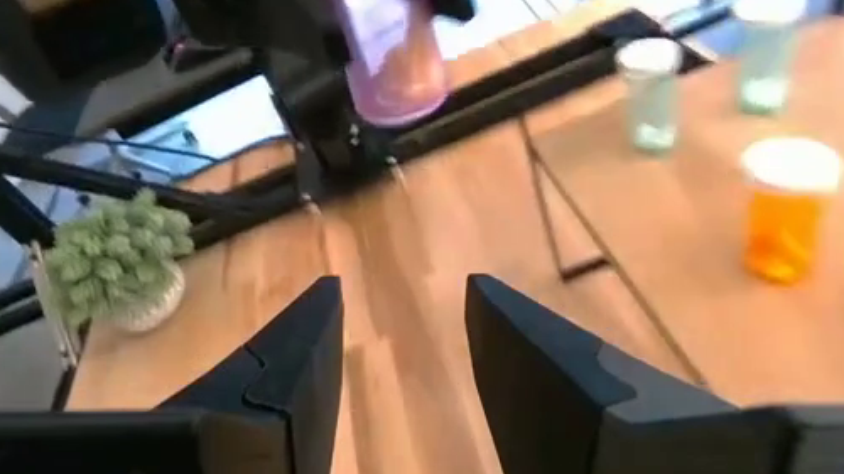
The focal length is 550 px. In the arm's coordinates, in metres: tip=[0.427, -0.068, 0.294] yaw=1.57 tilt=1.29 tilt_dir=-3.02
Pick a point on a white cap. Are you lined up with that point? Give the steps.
White cap: pixel (790, 162)
Where the gripper would land if it went straight down: below the picture
Error right in the picture ≈ 0.126 m
Error up in the picture ≈ 0.093 m
Picture right, in the arm's axes = (cos(yaw), sin(yaw)) = (cos(1.57), sin(1.57)) = (0.001, 1.000)
Picture up, in the arm's axes = (-sin(yaw), cos(yaw)) = (-1.000, 0.001)
Move = error right · picture right + error up · picture up = 0.126 · (0.001, 1.000) + 0.093 · (-1.000, 0.001) = (-0.093, 0.126) m
New position = tip + move = (0.427, -0.068) + (-0.093, 0.126) = (0.334, 0.058) m
Length of the move = √((-0.093)² + 0.126²) = 0.157 m
Lined up (within 0.02 m)? 0.157 ≥ 0.02, so no
